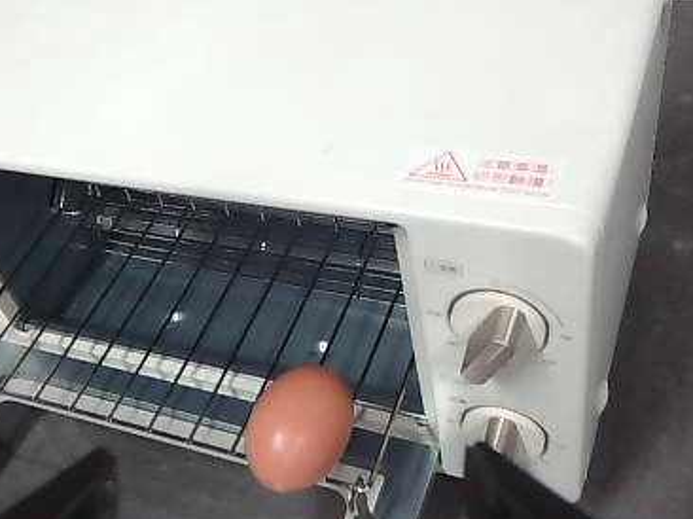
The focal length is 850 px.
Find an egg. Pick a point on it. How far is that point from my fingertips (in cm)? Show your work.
Where the fingertips would meet: at (294, 473), depth: about 12.3 cm
Egg: at (300, 423), depth: about 37.4 cm
Forward = object depth - fingertip depth = 37.4 - 12.3 = 25.1 cm
Right of the fingertips: about 0.4 cm
Down from the fingertips: about 3.8 cm
Distance = sqrt(forward^2 + right^2 + down^2) = sqrt(25.1^2 + 0.4^2 + 3.8^2) = 25.4 cm
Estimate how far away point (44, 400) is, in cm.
52.6
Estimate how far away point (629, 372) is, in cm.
46.7
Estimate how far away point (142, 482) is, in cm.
48.5
